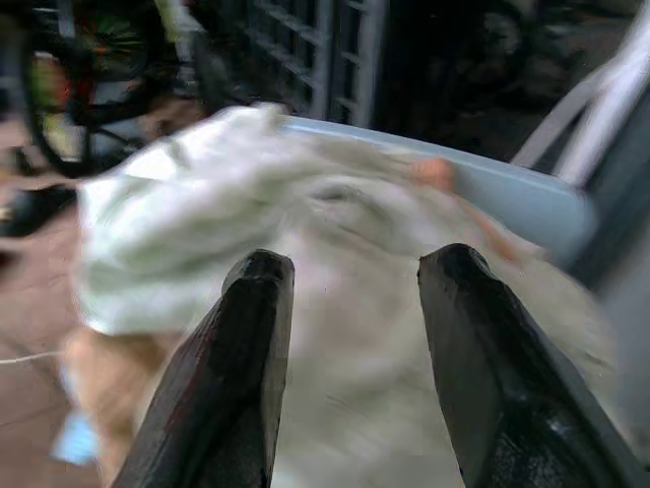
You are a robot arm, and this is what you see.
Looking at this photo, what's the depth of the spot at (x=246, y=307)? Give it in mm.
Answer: The distance from the camera to the spot at (x=246, y=307) is 70 millimeters.
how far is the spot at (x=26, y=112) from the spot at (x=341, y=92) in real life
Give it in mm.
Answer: The distance from the spot at (x=341, y=92) to the spot at (x=26, y=112) is 754 millimeters.
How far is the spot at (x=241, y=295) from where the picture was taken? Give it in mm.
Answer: The camera sees the spot at (x=241, y=295) at a depth of 73 millimeters.
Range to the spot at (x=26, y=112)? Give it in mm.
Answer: Measured from the camera, the spot at (x=26, y=112) is 942 millimeters away.
